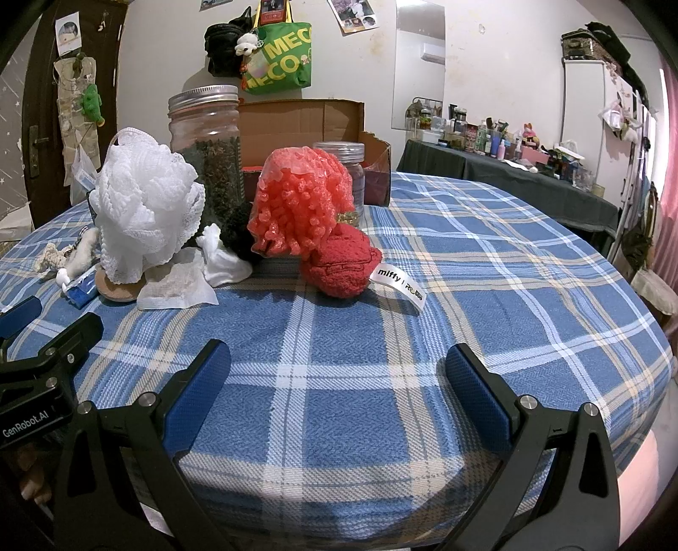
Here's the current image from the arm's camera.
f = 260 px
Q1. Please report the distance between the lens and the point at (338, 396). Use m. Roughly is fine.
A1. 0.09 m.

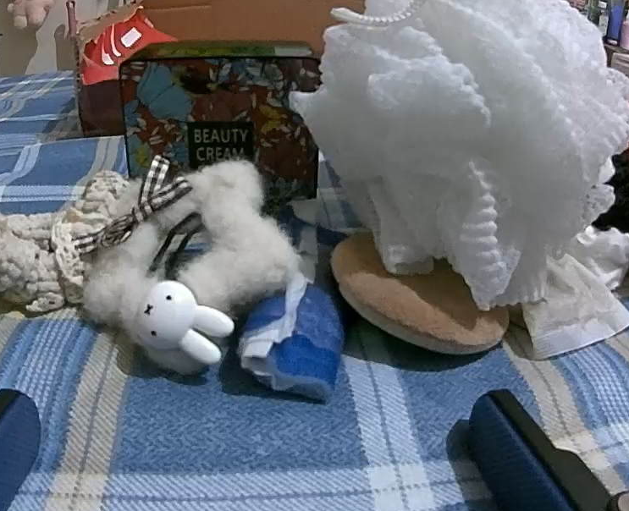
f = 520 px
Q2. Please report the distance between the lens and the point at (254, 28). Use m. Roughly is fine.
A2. 0.48 m.

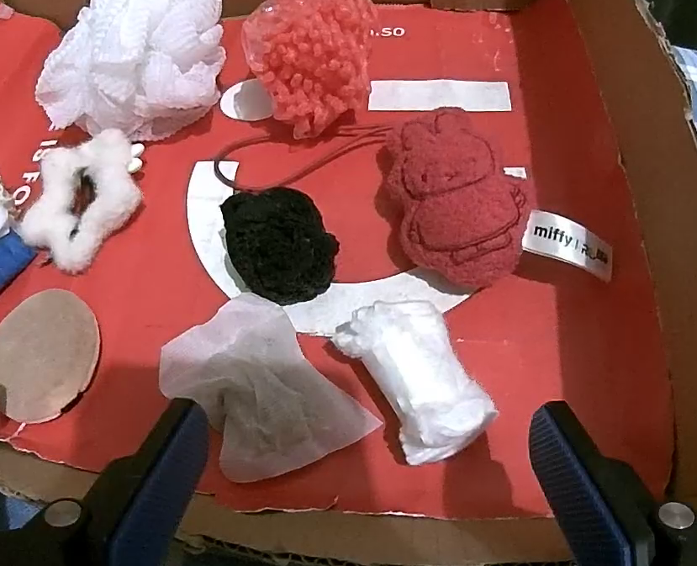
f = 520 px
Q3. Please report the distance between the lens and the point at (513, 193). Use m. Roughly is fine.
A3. 0.16 m.

